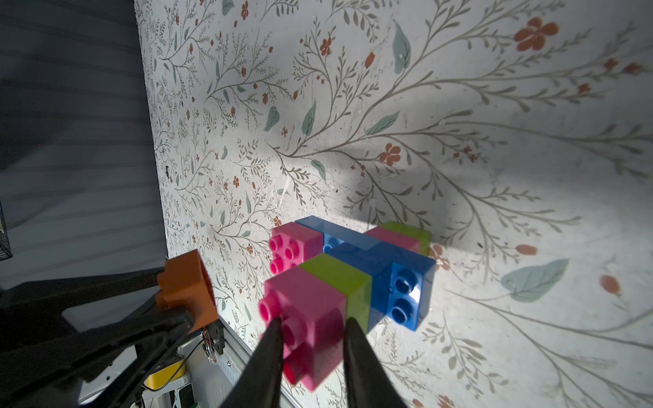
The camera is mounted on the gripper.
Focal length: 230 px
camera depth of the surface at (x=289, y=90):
9 inches
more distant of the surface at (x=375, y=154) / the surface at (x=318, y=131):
The surface at (x=318, y=131)
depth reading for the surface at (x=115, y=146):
24 inches
